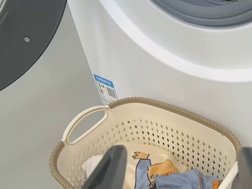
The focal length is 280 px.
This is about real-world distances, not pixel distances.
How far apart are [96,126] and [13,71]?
6.60 inches

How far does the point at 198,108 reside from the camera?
488 millimetres

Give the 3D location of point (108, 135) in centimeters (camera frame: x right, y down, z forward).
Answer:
(-3.2, 8.0, 56.5)

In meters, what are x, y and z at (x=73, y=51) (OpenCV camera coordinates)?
(-0.187, -0.155, 1.086)

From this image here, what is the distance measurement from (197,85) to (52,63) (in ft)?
2.26

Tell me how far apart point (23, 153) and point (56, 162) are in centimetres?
26.6

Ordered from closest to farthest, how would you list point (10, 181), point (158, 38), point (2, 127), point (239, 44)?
point (239, 44), point (158, 38), point (10, 181), point (2, 127)

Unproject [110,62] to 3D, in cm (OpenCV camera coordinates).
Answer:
(-3.0, -6.4, 60.4)

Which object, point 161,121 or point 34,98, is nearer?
point 161,121

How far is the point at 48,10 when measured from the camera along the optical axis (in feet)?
1.51

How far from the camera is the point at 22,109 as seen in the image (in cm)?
84.7

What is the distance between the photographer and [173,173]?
475mm

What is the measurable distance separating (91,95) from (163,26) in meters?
0.42

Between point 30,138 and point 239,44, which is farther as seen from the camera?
point 30,138

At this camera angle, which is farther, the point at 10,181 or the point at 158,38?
the point at 10,181

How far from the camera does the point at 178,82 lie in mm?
486

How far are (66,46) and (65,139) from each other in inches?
26.86

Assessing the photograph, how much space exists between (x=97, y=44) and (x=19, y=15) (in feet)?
0.61

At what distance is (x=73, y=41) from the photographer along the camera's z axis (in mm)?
1146

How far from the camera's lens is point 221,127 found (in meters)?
0.45

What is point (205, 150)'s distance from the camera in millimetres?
493

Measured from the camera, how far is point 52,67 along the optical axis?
3.331ft

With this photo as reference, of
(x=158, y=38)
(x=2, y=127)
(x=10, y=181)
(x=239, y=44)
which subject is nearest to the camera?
(x=239, y=44)
